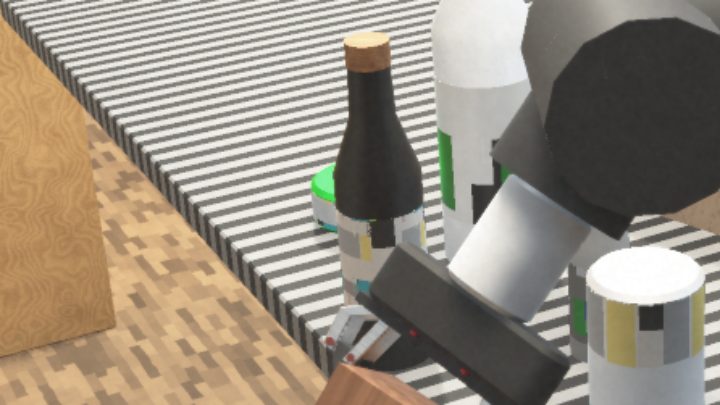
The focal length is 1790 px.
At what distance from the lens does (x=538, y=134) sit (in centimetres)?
84.5

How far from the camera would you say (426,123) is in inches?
64.73

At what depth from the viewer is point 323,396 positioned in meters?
0.877

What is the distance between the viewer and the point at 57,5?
204.8 centimetres

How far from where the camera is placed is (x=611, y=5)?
0.824m

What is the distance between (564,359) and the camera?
2.801 feet

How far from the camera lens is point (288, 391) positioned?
101.47 inches
